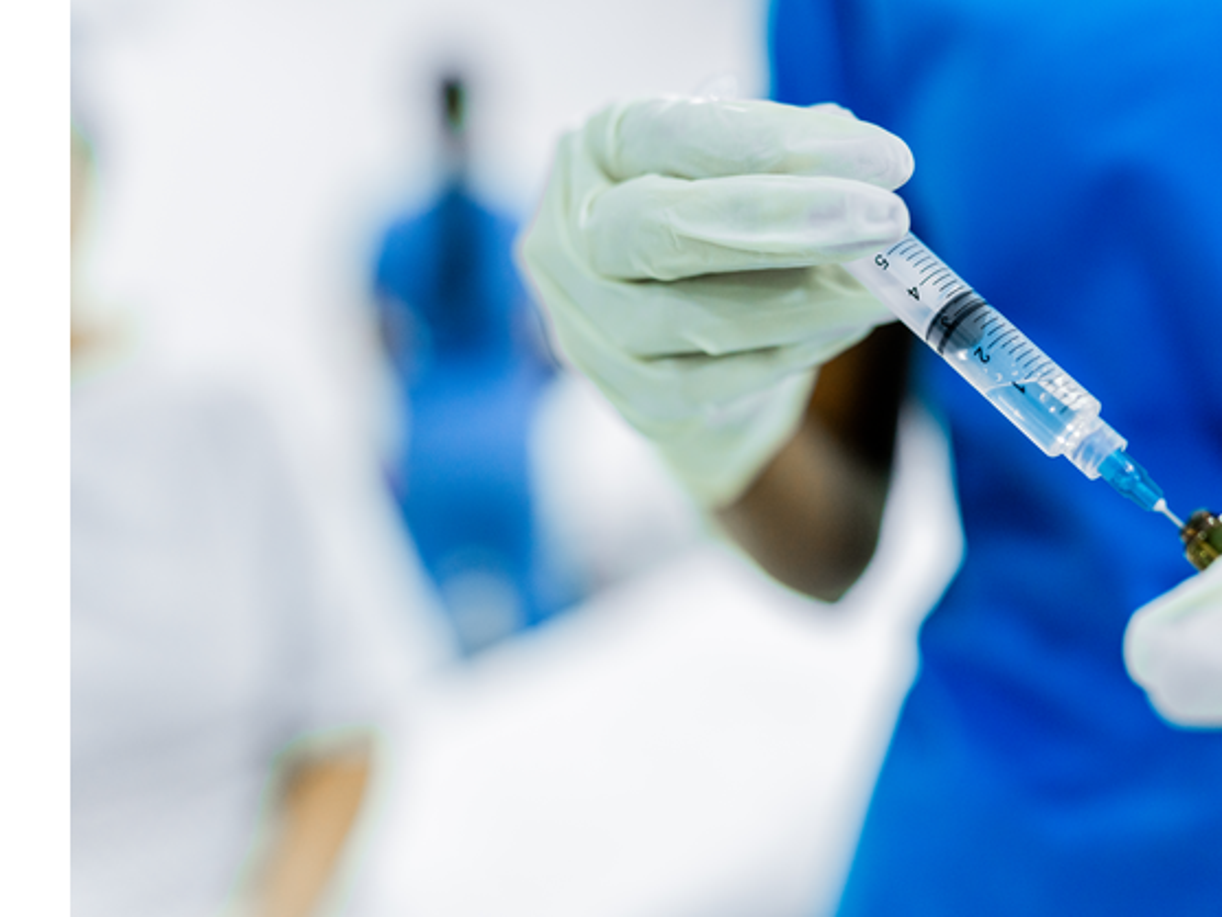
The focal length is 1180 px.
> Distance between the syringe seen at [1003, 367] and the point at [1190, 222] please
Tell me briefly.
Estimated: 5.0 cm.
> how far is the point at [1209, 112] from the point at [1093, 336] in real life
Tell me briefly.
Roughly 4.9 cm in a straight line.
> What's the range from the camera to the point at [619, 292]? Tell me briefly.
Around 24.5 cm.
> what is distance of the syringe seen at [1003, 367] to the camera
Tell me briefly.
Depth: 22.4 cm.
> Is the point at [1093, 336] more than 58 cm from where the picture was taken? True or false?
false
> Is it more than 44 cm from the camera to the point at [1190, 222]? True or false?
false
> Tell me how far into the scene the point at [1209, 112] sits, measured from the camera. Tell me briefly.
About 23.3 cm.
